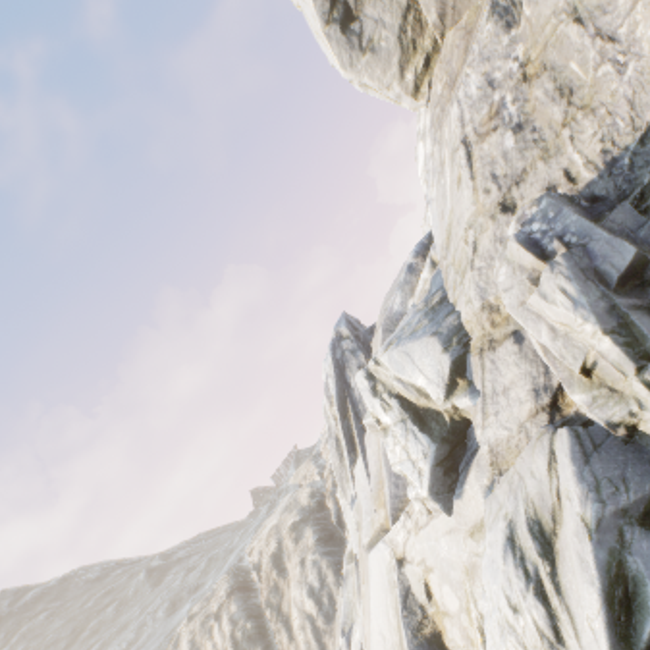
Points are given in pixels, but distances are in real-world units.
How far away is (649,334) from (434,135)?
11.5 metres

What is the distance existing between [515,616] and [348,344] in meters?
14.6

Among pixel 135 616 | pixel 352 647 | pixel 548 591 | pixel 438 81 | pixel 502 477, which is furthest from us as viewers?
pixel 135 616

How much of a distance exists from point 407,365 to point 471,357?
2242mm

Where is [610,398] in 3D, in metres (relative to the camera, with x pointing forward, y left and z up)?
(8.86, -4.34, -1.12)

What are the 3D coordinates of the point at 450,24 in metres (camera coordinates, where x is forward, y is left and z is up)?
(16.95, -3.31, 7.40)

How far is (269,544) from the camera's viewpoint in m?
40.2

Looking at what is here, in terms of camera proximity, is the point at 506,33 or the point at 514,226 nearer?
the point at 514,226

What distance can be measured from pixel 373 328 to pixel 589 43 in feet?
42.6

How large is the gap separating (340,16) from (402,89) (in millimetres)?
2433

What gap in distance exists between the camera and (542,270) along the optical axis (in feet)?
30.8

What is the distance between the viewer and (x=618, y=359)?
8.46 meters

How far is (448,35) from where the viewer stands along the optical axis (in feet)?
56.9

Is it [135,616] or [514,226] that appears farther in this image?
[135,616]

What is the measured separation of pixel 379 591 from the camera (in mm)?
18232

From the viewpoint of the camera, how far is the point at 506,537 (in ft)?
34.8

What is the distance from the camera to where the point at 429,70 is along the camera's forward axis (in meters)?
18.6

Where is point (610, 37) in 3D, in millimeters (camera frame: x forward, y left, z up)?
(10382, -4642, 4507)

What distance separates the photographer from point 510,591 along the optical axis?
9.88 meters

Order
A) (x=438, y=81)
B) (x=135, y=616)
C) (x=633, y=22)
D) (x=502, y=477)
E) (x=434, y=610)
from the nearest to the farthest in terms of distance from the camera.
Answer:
(x=633, y=22), (x=502, y=477), (x=434, y=610), (x=438, y=81), (x=135, y=616)

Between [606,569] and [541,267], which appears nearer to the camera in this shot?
[606,569]

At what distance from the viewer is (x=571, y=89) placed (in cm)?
1149

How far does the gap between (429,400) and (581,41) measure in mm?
8048
